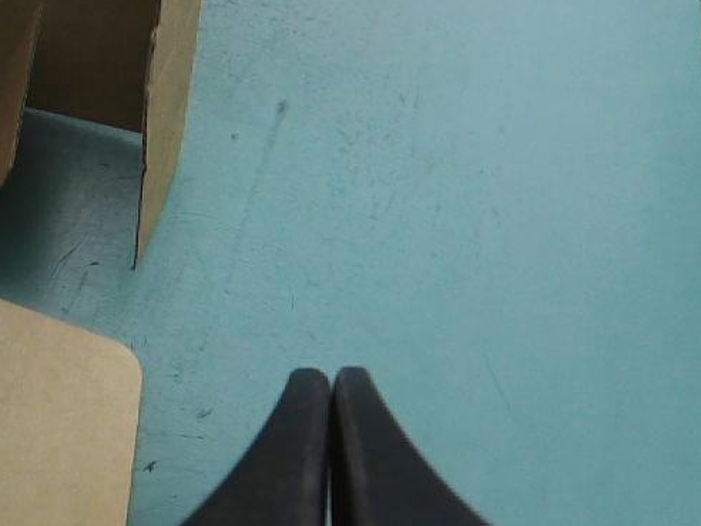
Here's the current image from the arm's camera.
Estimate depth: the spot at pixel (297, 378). 112 mm
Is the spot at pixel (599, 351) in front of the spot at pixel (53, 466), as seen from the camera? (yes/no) no
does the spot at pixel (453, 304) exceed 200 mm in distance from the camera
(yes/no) yes
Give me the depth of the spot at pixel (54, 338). 322 mm
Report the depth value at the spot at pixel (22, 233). 336 mm
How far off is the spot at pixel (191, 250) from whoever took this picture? 362 mm
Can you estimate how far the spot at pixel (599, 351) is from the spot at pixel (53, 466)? 300 mm
